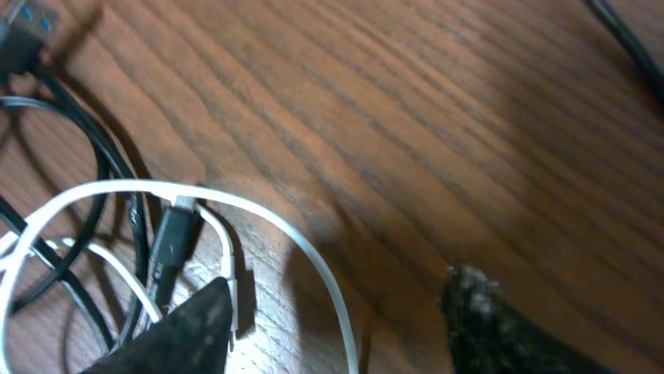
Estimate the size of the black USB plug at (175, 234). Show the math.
Physical span ≈ 3.9 cm
Endpoints: (152, 296), (190, 197)
Apparent span = √((190 − 152)² + (296 − 197)²) = 106 px
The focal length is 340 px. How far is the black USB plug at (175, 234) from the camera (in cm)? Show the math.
Depth = focal length × physical span / apparent span = 340 × 3.9 / 106 = 12.5 cm
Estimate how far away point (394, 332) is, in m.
0.114
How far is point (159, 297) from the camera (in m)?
0.122
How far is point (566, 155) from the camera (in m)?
0.116
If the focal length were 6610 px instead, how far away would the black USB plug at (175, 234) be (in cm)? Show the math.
Depth = focal length × physical span / apparent span = 6610 × 3.9 / 106 = 243.2 cm
